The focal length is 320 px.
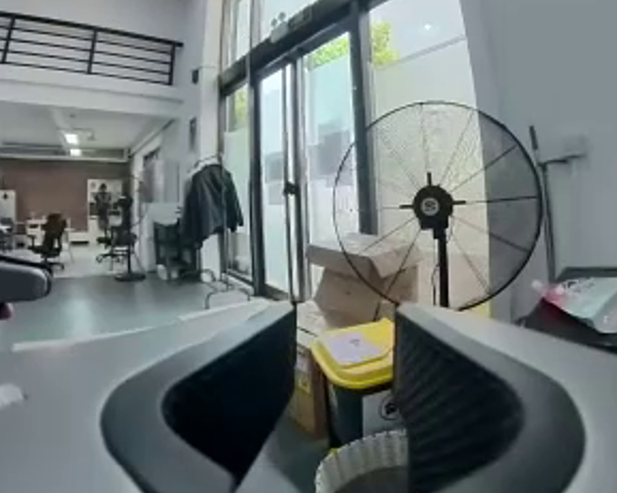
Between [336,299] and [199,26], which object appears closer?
[336,299]

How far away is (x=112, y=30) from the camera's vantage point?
3.762 meters

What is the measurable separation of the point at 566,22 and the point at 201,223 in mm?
3358

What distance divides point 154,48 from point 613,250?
580.9 centimetres

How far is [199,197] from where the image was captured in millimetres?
3336

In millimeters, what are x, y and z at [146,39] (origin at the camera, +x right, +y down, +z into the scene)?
(-2666, -3072, 4127)

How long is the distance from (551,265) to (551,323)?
680mm

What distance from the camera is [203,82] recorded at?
152.87 inches

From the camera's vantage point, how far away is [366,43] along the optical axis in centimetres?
199.2

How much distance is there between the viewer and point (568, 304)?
0.546 m

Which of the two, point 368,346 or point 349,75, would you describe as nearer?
point 368,346

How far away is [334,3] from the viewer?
204.4 cm

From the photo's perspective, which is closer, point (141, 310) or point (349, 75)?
point (349, 75)

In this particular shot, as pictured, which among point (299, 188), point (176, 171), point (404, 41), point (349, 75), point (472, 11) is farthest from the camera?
point (176, 171)

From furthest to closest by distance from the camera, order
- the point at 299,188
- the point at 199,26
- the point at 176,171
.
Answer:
1. the point at 176,171
2. the point at 199,26
3. the point at 299,188

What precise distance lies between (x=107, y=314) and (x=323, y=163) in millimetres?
2562

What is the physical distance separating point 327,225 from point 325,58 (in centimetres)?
141.4

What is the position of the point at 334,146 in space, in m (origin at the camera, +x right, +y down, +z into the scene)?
(0.196, -0.776, 2.436)

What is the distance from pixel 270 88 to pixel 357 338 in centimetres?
277.9

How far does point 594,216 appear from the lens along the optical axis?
944mm

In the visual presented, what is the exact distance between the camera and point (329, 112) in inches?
95.88

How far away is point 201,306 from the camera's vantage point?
337.4 cm

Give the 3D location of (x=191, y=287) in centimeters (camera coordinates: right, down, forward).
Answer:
(-143.8, 53.4, 404.6)
